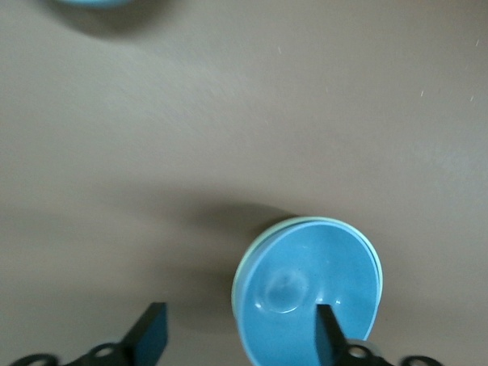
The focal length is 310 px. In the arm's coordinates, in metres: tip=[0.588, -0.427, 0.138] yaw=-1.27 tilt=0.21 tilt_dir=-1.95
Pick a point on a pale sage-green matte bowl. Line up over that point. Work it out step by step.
Pale sage-green matte bowl: at (262, 236)
Where the gripper would land: (226, 231)
Gap right in the picture ≈ 0.027 m
Gap up in the picture ≈ 0.010 m
Picture right, in the arm's axes = (cos(yaw), sin(yaw)) = (cos(-1.27), sin(-1.27)) = (0.296, -0.955)
Picture up, in the arm's axes = (-sin(yaw), cos(yaw)) = (0.955, 0.296)
Move = gap right × picture right + gap up × picture up = 0.027 × (0.296, -0.955) + 0.010 × (0.955, 0.296) = (0.018, -0.023) m
New position = tip + move = (0.588, -0.427) + (0.018, -0.023) = (0.606, -0.450) m
Length of the move = √(0.018² + (-0.023)²) = 0.029 m
Lined up before moving (within 0.02 m)? 0.029 ≥ 0.02, so no
